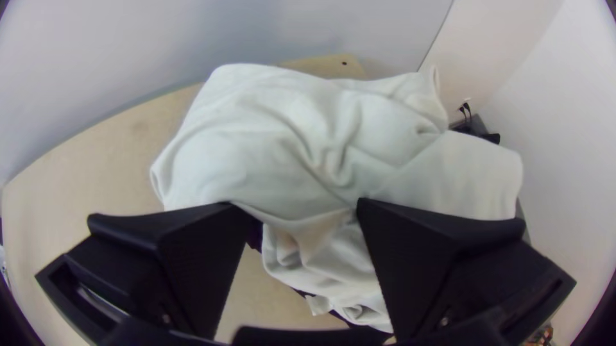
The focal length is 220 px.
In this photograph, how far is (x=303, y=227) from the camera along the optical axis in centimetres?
9.5

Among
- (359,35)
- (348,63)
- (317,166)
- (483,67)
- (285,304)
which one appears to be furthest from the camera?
(483,67)

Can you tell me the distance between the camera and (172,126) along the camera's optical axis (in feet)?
0.743

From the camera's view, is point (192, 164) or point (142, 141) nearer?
point (192, 164)

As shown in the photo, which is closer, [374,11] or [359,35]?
[374,11]

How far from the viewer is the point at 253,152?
103mm

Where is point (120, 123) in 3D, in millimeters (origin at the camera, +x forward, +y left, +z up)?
(224, 265, 32)

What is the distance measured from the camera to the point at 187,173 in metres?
0.106

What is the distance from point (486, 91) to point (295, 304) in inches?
50.88

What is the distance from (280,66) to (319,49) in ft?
0.410

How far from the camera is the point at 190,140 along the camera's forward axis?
0.111 meters

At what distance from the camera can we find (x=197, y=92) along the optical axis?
9.78 inches

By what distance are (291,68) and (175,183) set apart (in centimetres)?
20.7

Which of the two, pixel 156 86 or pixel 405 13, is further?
pixel 405 13

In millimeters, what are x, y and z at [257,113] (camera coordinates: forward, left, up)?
(113, 27, 17)

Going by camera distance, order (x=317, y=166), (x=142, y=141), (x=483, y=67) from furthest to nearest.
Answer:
(x=483, y=67), (x=142, y=141), (x=317, y=166)

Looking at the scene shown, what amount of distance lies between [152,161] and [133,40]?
172mm

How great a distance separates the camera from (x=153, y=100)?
242mm

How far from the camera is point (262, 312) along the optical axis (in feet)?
0.499

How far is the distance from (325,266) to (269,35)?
1.027 ft

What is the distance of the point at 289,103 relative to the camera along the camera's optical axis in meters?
0.114

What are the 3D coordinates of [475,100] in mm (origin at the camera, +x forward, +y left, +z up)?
(941, -924, 255)
